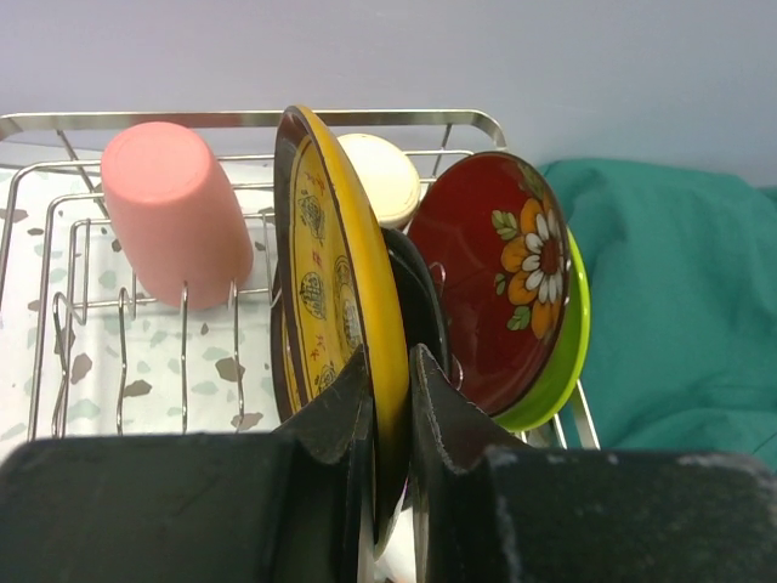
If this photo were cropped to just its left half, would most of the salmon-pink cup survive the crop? Yes.
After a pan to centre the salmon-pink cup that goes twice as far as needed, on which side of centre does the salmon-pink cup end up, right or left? Right.
